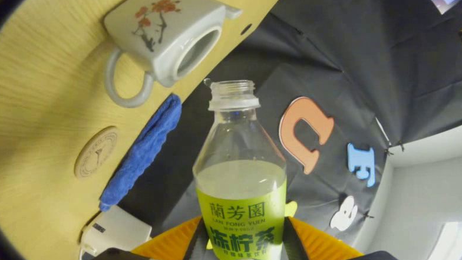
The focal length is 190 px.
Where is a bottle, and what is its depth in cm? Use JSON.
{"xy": [238, 168], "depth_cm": 10.7}
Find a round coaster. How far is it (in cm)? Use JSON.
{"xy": [99, 145], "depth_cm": 19.8}
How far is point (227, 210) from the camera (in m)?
0.10
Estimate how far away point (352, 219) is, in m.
0.99
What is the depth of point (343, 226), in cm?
93.9
